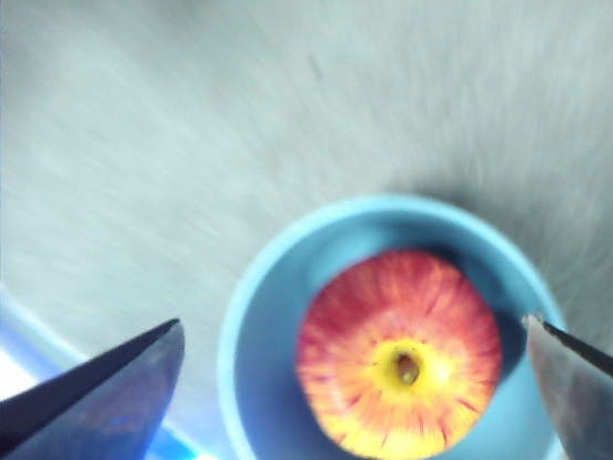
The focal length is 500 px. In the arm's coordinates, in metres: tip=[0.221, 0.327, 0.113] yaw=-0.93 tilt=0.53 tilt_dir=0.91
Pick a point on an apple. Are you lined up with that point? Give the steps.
Apple: at (400, 355)
Going straight down, the gripper lands at: (385, 342)
Gap right in the picture ~ 0.004 m
Gap up in the picture ~ -0.004 m
Picture right, in the arm's axes = (cos(yaw), sin(yaw)) = (cos(-0.93), sin(-0.93)) = (0.598, -0.802)
Picture up, in the arm's axes = (-sin(yaw), cos(yaw)) = (0.802, 0.598)
Move = gap right * picture right + gap up * picture up = 0.004 * (0.598, -0.802) + (-0.004) * (0.802, 0.598) = (-0.001, -0.006) m
Target = tip + move = (0.221, 0.327) + (-0.001, -0.006) = (0.220, 0.321) m
Distance to move = sqrt((-0.001)**2 + (-0.006)**2) = 0.006 m
Lined up (within 0.02 m)? 0.006 < 0.02, so yes
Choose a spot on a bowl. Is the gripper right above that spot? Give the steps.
Bowl: at (265, 348)
Going straight down, the gripper lands at: (385, 342)
Gap right in the picture ~ -0.051 m
Gap up in the picture ~ -0.005 m
Picture right, in the arm's axes = (cos(yaw), sin(yaw)) = (cos(-0.93), sin(-0.93)) = (0.598, -0.802)
Picture up, in the arm's axes = (-sin(yaw), cos(yaw)) = (0.802, 0.598)
Move = gap right * picture right + gap up * picture up = -0.051 * (0.598, -0.802) + (-0.005) * (0.802, 0.598) = (-0.035, 0.038) m
Target = tip + move = (0.221, 0.327) + (-0.035, 0.038) = (0.186, 0.365) m
Distance to move = sqrt((-0.035)**2 + 0.038**2) = 0.052 m
Lined up (within 0.02 m)? 0.052 >= 0.02, so no
